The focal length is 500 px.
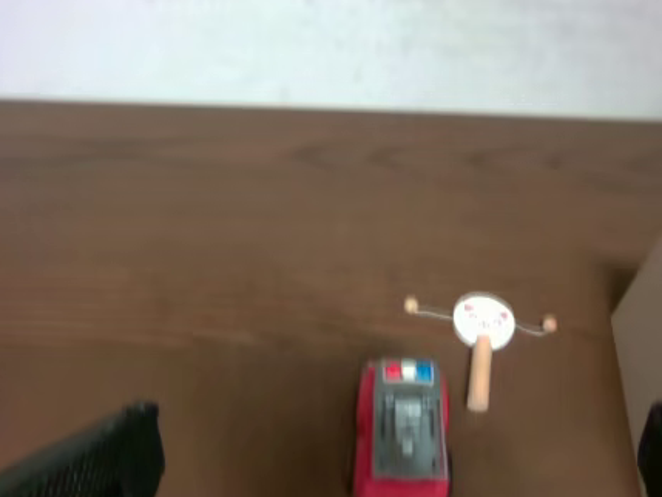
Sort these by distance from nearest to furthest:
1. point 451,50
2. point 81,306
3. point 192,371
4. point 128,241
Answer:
1. point 192,371
2. point 81,306
3. point 128,241
4. point 451,50

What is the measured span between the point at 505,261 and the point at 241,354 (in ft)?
0.812

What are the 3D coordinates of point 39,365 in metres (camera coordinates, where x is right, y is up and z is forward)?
(-0.211, -0.085, 0.393)

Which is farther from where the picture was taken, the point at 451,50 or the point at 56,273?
the point at 451,50

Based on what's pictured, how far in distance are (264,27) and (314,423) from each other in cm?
43.4

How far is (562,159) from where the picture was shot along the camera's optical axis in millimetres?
563

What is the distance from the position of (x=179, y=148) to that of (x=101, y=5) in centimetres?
16.9

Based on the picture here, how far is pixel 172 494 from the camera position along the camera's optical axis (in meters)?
0.324

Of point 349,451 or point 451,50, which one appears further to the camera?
point 451,50

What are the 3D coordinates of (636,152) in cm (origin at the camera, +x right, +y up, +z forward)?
(37.5, 11.9, 57.2)

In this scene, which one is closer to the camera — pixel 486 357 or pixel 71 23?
pixel 486 357

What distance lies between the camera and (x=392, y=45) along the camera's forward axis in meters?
0.577

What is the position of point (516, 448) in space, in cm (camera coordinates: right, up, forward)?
(12.8, -13.9, 33.2)

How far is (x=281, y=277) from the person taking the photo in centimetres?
44.7

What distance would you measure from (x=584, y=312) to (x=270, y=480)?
11.24 inches

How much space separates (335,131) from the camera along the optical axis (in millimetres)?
602

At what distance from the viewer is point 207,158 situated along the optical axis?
1.867ft

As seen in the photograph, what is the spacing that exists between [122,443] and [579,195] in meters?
0.536

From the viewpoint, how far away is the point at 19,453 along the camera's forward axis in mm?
348

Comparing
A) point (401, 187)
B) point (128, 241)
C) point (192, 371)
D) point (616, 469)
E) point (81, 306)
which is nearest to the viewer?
point (616, 469)

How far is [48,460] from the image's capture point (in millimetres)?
74

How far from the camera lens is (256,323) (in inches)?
16.26

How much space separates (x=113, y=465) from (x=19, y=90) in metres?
0.690
